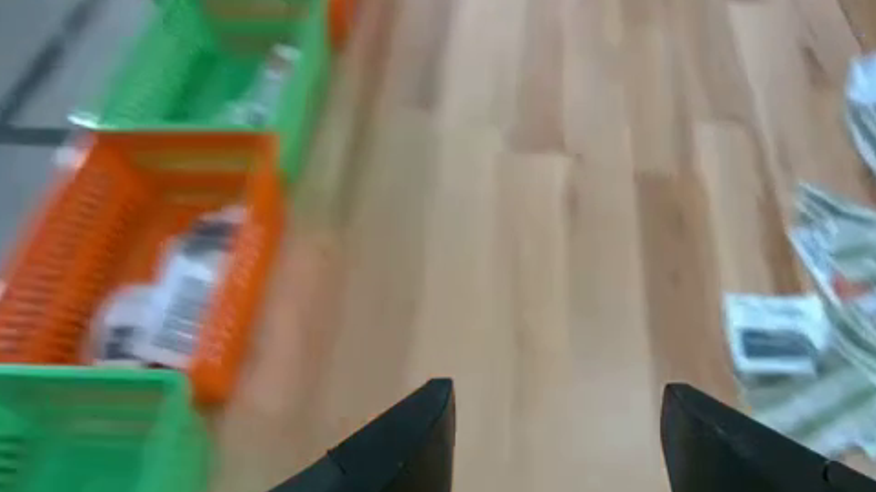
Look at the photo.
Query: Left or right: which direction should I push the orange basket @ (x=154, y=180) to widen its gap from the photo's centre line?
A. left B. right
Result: A
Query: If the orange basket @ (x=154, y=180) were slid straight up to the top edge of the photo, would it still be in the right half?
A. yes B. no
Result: B
